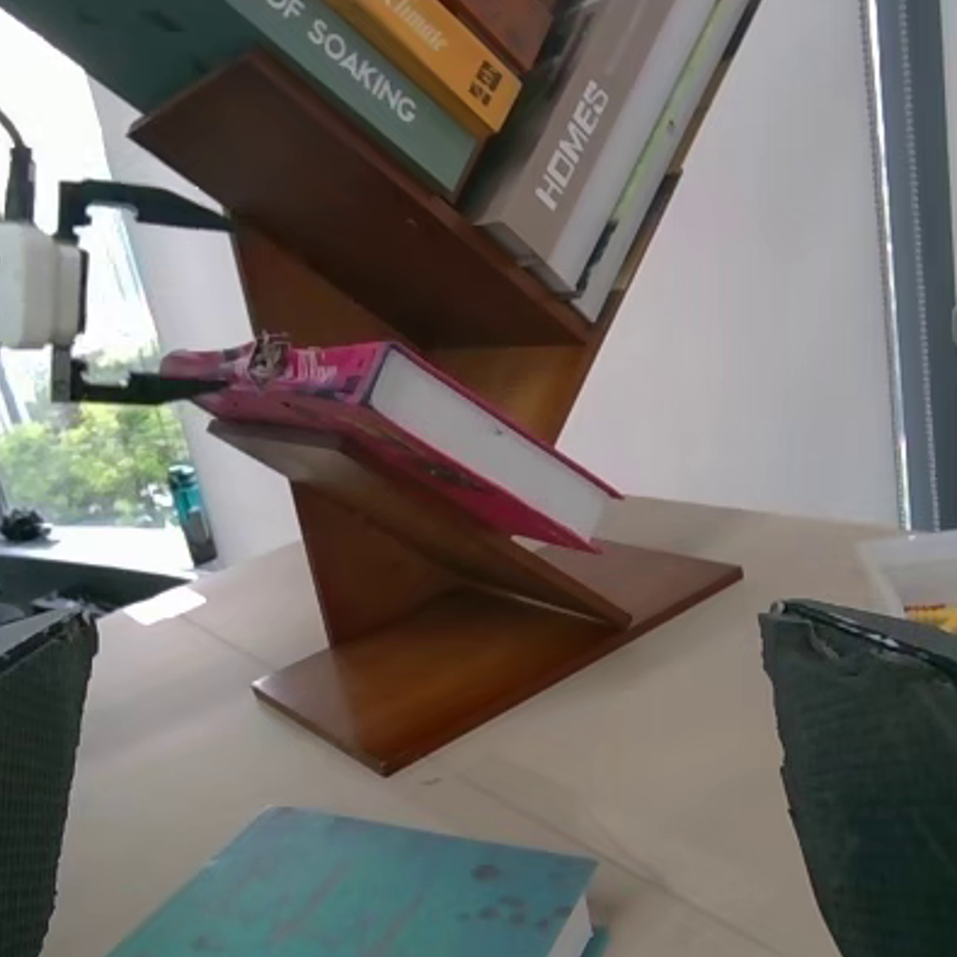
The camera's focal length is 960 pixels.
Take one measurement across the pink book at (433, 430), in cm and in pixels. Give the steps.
Physical size: about 18.4 cm
Opposite edges: (230, 348), (607, 501)
Apparent size = sqrt((607 - 230)^2 + (501 - 348)^2) = 407 px
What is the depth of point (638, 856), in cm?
37.8
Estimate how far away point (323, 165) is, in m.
0.464
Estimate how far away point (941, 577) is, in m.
0.474
